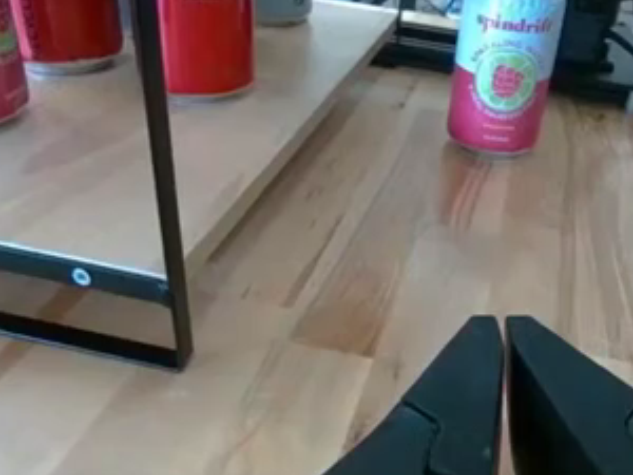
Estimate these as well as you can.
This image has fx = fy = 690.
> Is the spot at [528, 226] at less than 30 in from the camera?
yes
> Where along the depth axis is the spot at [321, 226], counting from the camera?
15.0 in
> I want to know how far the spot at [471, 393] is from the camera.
3.0 in
